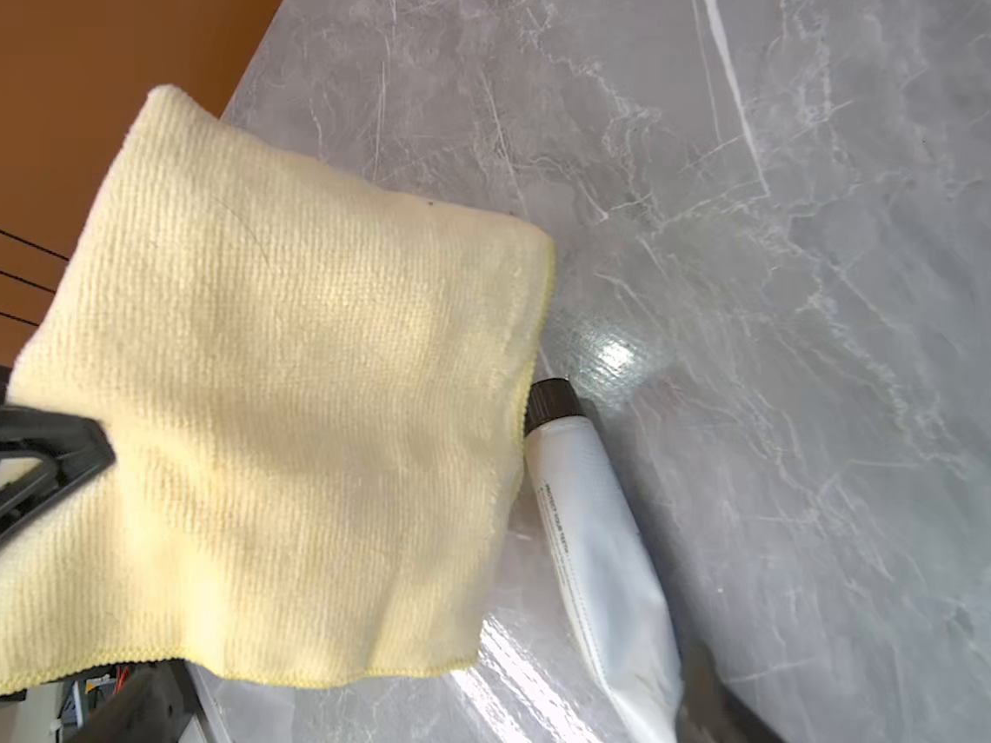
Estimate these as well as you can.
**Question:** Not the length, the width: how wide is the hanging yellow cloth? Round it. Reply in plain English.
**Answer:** About 0.15 meters, judging by the image.

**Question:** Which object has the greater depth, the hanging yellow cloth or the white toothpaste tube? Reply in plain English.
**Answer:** The white toothpaste tube is further away.

